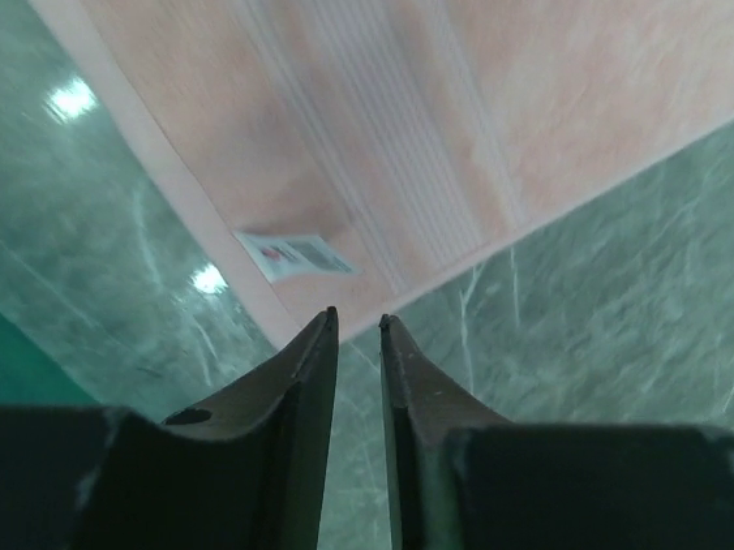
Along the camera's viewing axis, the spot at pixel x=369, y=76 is 8 inches out.
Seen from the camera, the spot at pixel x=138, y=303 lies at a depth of 9 inches.
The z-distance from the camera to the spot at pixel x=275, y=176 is 8 inches.
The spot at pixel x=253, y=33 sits 8 inches from the camera.
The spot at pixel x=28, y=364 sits 9 inches from the camera.
